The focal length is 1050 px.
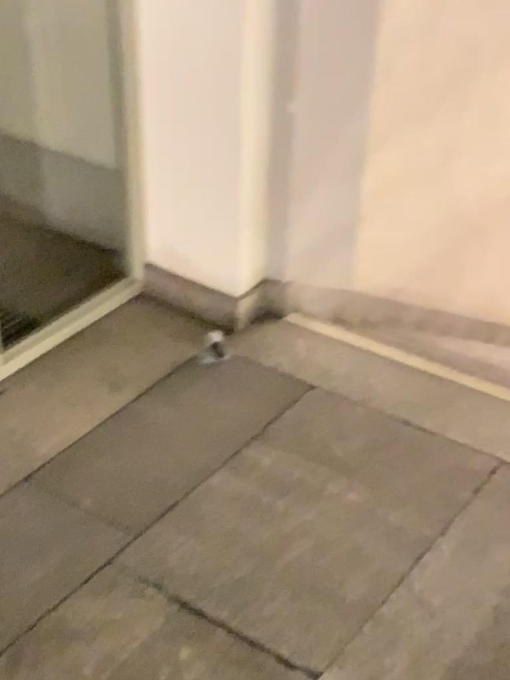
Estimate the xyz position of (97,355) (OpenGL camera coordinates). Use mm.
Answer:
(-457, -45, -3040)

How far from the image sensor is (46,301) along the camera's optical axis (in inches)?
131

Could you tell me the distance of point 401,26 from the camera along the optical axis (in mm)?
3698

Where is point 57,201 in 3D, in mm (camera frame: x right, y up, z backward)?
(-650, 455, -3491)

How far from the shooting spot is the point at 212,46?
111 inches

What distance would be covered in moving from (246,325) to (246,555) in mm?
1024

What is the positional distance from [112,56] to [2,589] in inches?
65.4

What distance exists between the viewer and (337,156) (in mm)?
3504

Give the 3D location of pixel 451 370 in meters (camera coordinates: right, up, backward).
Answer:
(0.60, -0.10, -3.26)

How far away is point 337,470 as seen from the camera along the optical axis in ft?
8.59

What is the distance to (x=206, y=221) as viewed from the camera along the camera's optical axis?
10.1 ft

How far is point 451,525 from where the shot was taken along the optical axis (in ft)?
8.07

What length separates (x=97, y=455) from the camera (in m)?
2.65

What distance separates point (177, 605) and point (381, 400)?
93 centimetres

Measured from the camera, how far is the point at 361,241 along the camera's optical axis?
3849mm
